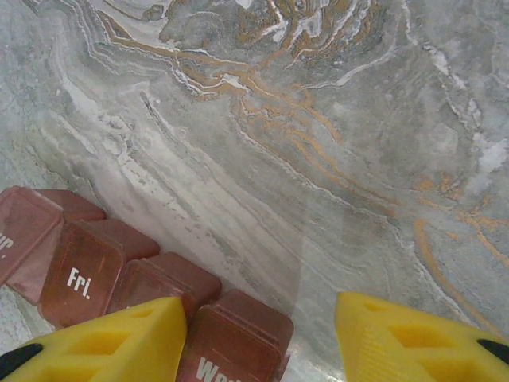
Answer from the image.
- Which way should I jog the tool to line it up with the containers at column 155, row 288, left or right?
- Left for the containers at column 155, row 288.
